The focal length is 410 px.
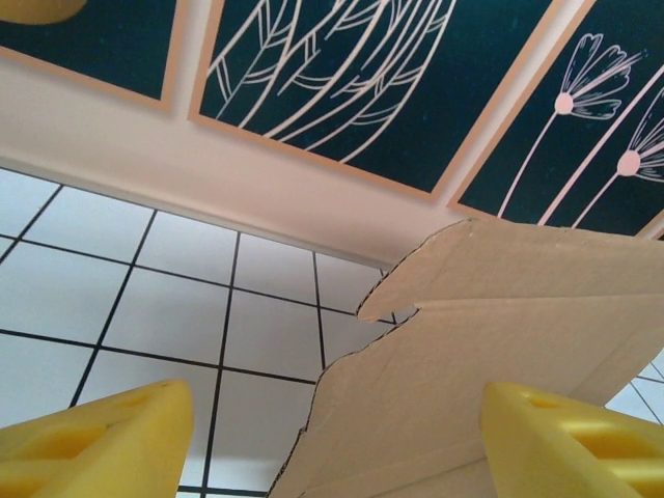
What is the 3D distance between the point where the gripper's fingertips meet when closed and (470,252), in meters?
0.09

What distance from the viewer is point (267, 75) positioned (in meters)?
0.44

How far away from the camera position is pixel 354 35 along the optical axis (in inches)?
16.63

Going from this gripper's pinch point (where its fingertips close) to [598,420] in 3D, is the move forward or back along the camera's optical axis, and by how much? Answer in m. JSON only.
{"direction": "back", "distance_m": 0.022}

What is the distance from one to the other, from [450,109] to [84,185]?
0.43 meters

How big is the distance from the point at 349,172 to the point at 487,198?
19.9cm

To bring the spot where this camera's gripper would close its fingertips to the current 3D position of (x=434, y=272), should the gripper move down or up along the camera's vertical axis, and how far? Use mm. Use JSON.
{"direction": "up", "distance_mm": 26}

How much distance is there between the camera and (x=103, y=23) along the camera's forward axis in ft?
1.30

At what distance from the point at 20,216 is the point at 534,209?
62.2cm

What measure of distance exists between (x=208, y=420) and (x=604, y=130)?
0.56 meters

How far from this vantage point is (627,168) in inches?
21.74

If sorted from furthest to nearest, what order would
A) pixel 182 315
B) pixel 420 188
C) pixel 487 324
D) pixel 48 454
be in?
1. pixel 420 188
2. pixel 182 315
3. pixel 487 324
4. pixel 48 454

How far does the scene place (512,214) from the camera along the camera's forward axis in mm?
584

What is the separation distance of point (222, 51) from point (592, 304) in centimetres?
40.0

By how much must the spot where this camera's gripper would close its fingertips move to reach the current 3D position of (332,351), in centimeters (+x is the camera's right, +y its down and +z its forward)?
(0.1, 6.9, 33.2)

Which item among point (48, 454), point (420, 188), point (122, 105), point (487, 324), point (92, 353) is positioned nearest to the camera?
point (48, 454)

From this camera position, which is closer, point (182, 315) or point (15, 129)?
point (182, 315)

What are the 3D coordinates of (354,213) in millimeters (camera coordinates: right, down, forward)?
(33, -52, 558)

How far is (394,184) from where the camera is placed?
0.54m

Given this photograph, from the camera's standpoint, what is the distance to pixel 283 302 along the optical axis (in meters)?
0.45

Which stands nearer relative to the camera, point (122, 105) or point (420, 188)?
point (122, 105)

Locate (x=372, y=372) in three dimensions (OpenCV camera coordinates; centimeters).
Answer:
(1.9, 5.4, 18.3)

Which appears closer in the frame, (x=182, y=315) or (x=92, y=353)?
(x=92, y=353)

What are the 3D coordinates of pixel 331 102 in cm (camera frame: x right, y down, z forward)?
(0.2, -16.9, 46.3)

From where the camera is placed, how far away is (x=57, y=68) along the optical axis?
417 mm

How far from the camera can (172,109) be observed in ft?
1.49

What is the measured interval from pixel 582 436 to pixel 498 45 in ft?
1.54
